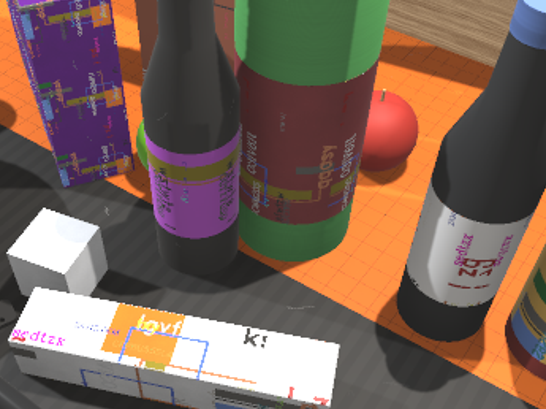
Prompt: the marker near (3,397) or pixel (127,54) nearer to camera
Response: marker near (3,397)

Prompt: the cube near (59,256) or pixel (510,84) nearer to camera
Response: pixel (510,84)

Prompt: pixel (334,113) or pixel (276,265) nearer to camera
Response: pixel (334,113)

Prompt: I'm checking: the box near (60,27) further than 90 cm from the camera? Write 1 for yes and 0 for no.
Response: 0

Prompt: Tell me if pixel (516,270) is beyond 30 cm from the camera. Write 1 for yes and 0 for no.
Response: 1

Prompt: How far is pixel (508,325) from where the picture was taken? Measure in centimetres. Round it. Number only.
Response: 48

